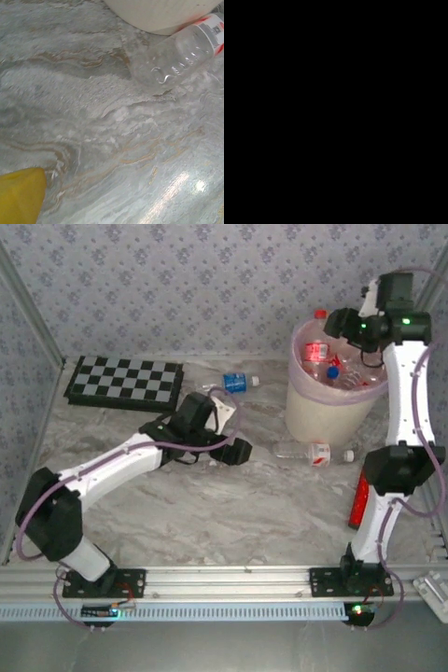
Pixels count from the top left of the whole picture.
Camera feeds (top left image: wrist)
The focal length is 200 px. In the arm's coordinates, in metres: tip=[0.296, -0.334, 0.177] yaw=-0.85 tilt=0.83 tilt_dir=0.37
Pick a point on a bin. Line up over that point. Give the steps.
Bin: at (164, 5)
Spot straight below the gripper: (93, 172)
Offset right in the picture ~ 0.067 m
Offset up in the picture ~ 0.208 m
Picture right, in the arm's axes = (cos(yaw), sin(yaw)) = (cos(-0.85), sin(-0.85)) = (0.660, -0.751)
Picture up, in the arm's axes = (-sin(yaw), cos(yaw)) = (0.751, 0.660)
Move = offset right * picture right + offset up * picture up = 0.067 * (0.660, -0.751) + 0.208 * (0.751, 0.660) = (0.200, 0.087) m
New position = tip + move = (0.296, -0.334) + (0.200, 0.087) = (0.496, -0.247) m
Length of the move = sqrt(0.200**2 + 0.087**2) = 0.218 m
Lined up already (within 0.02 m)? 0.218 >= 0.02, so no
